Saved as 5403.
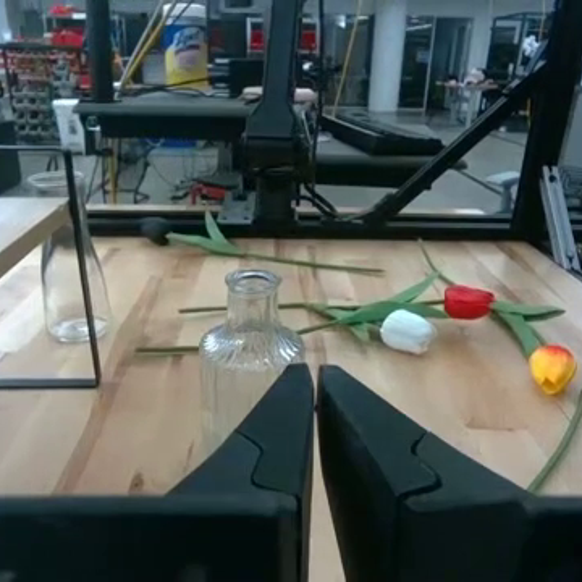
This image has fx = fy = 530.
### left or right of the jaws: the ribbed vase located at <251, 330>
left

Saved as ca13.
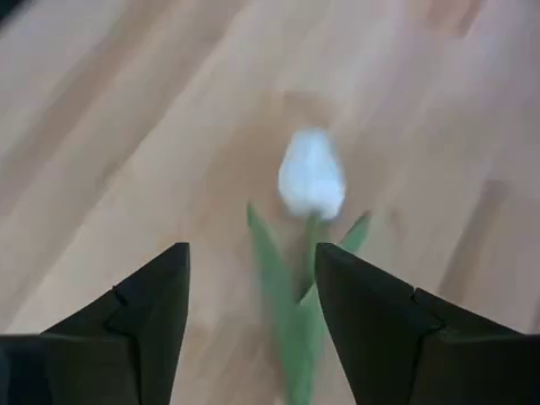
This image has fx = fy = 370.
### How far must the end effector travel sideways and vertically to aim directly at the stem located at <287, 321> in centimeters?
right: 2.0, down: 6.6

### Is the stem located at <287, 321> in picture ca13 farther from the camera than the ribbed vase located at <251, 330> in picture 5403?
no

